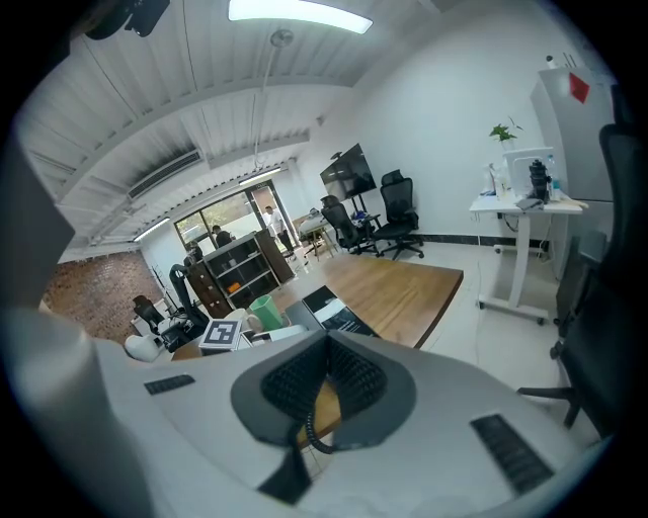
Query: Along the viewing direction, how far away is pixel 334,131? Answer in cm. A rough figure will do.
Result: The camera is 215 centimeters from pixel 334,131.
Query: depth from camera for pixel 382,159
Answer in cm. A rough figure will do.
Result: It's roughly 178 centimeters from the lens.
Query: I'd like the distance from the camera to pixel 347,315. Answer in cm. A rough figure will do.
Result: I'd estimate 28 centimeters.
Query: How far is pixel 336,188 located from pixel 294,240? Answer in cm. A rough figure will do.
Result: I get 235 centimeters.
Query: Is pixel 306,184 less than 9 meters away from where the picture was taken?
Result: yes
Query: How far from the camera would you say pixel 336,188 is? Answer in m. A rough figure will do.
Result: Its depth is about 2.37 meters.
